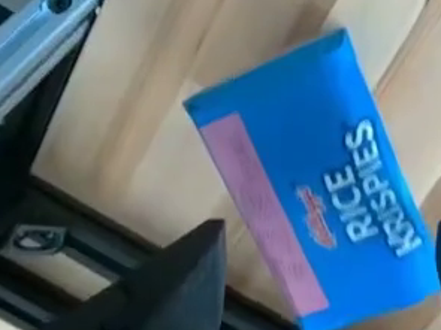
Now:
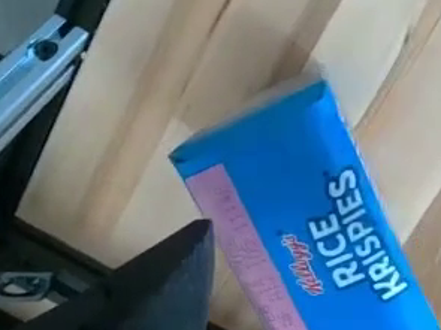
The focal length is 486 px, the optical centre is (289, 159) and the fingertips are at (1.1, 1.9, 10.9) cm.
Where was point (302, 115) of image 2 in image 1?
[320, 64]
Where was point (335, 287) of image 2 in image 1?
[348, 241]
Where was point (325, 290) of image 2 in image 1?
[338, 243]
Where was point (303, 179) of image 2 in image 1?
[319, 130]
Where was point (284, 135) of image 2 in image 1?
[301, 85]
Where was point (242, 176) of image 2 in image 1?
[257, 126]
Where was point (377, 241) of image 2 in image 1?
[392, 195]
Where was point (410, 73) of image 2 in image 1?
[432, 33]
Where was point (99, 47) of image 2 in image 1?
[114, 1]
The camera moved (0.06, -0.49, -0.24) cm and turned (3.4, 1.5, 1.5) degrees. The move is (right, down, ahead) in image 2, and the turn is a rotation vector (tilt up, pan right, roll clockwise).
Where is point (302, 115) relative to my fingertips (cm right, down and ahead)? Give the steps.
Match in image 1: (320, 64)
Lens distortion: small
Without the rotation = (320, 64) rotated by (-3.4, -1.5, -1.5) degrees = (305, 93)
Shift in y = 93 - 115 = -22 px
Pixels from centre = 93 - 159 = -66 px
Depth = (focal length * move down - pixels from centre * move ahead) / shift = (486 * (-0.49) - (-66) * (-0.24)) / (-22) = (-238.14 - 15.84) / (-22) = -253.98 / (-22) = 11.5 cm
Right of the camera = (x - centre x) * depth / focal length = (302 - 289) * 11.5 / 486 = 0.3 cm
Down from the camera = (y - centre y) * depth / focal length = (115 - 159) * 11.5 / 486 = -1.0 cm
From the fingertips = (right, down, depth) - fingertips = (0.3, -1.0, 11.5) - (1.1, 1.9, 10.9) = (-0.8, -2.9, 0.6) cm
If I closed now, would that point be between the fingertips? no
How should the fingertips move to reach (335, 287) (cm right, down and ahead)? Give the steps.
Match in image 1: (348, 241)
Lens distortion: small
Without the rotation = (348, 241) rotated by (-3.4, -1.5, -1.5) degrees = (338, 269)
Shift in y = 269 - 287 = -18 px
Pixels from centre = 269 - 159 = 110 px
Depth = (focal length * move down - pixels from centre * move ahead) / shift = (486 * (-0.49) - 110 * (-0.24)) / (-18) = (-238.14 - (-26.4)) / (-18) = -211.74 / (-18) = 11.8 cm
Right of the camera = (x - centre x) * depth / focal length = (335 - 289) * 11.8 / 486 = 1.1 cm
Down from the camera = (y - centre y) * depth / focal length = (287 - 159) * 11.8 / 486 = 3.1 cm
From the fingertips = (right, down, depth) - fingertips = (1.1, 3.1, 11.8) - (1.1, 1.9, 10.9) = (0.0, 1.2, 0.9) cm
If I closed now, would that point be between the fingertips? maybe
